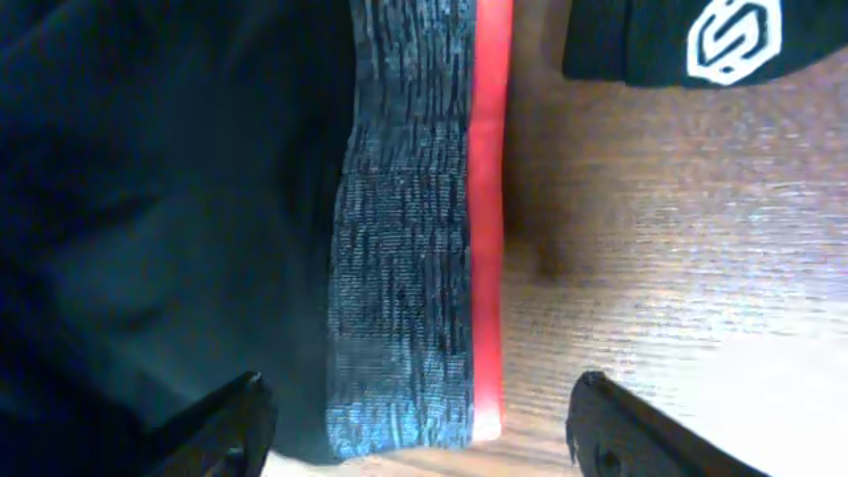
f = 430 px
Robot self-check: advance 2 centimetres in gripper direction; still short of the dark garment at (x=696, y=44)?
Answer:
yes
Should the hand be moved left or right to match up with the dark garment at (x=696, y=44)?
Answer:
right
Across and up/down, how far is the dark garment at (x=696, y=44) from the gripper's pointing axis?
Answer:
right: 6.1 centimetres; up: 7.1 centimetres
